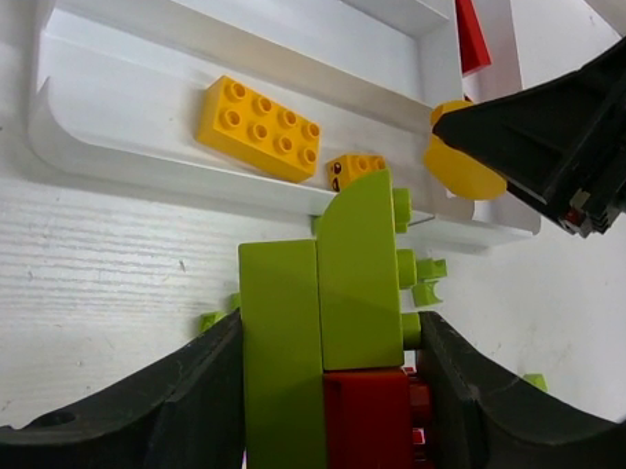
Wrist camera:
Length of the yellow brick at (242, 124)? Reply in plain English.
It's about 6 cm long.
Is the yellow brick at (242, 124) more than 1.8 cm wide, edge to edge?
yes
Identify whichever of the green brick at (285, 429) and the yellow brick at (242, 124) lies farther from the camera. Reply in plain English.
I'd go with the yellow brick.
